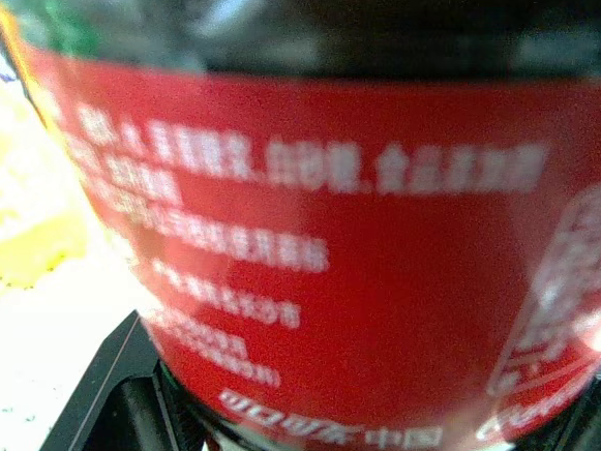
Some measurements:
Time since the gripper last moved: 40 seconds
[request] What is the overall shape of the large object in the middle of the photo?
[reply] Cylindrical
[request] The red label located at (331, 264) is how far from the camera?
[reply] 4.2 centimetres
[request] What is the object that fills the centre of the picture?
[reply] It is a bottle of dark drink with a red label.
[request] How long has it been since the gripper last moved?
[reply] It has been 40 seconds since the gripper last moved.
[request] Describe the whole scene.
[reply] A bottle of dark drink with a red label fills most of the view, very close to the camera and rather blurry. White Chinese text runs across the label, and black gripper parts show near the bottom. The background at the left is very bright, with a patch of yellow.
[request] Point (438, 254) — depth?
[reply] 4.0 centimetres
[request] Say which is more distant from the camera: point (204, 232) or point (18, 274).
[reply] point (18, 274)
